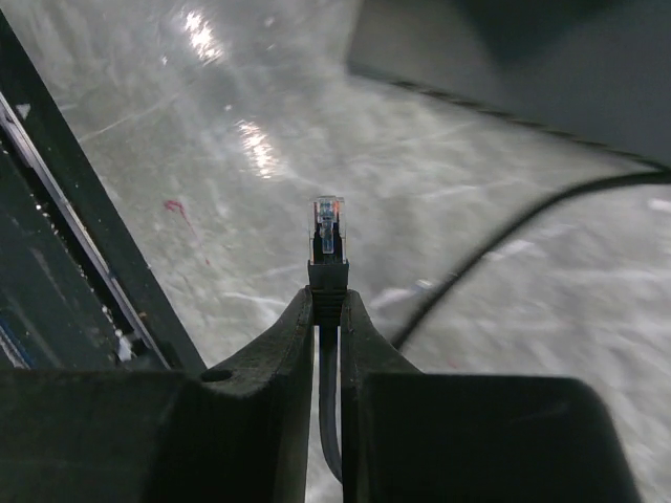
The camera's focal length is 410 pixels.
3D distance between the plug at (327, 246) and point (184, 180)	12 centimetres
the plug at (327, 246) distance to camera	14 centimetres
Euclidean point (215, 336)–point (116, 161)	11 centimetres
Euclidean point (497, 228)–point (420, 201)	4 centimetres
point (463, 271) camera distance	21 centimetres
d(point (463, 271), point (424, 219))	3 centimetres
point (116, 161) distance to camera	21 centimetres
